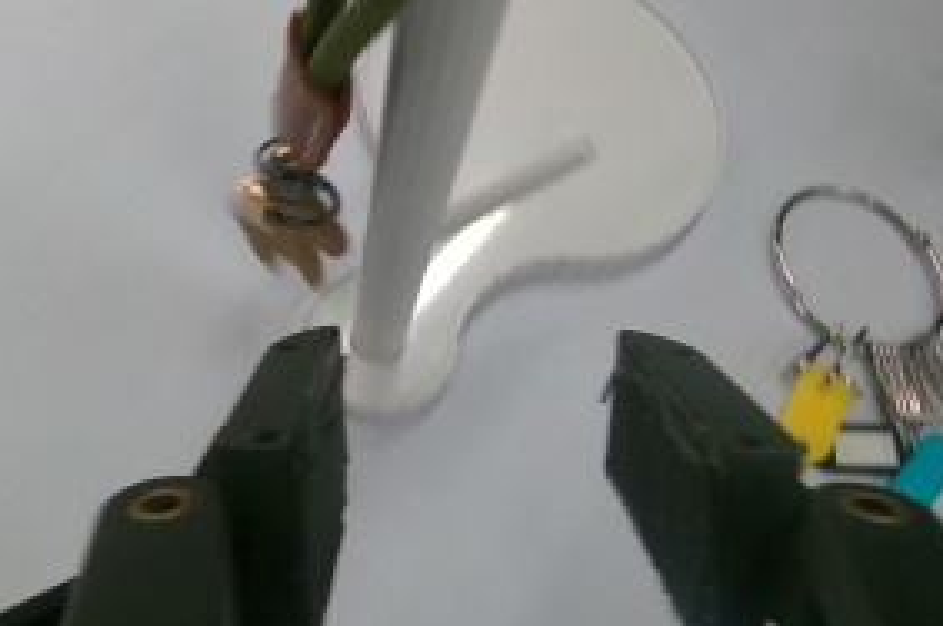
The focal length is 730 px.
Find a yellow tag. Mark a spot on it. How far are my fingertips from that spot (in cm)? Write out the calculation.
Where the fingertips would meet: pixel (465, 368), depth ≈ 10.8 cm
Yellow tag: pixel (818, 404), depth ≈ 29.8 cm
Forward = object depth - fingertip depth = 29.8 - 10.8 = 19.0 cm
Right of the fingertips ≈ 15.5 cm
Down from the fingertips ≈ 0.6 cm
Straight-line distance = √(forward² + right² + down²) = √(19.0² + 15.5² + 0.6²) = 24.5 cm
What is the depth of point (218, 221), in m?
0.285
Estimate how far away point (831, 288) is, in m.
0.326
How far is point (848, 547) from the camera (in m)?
0.067
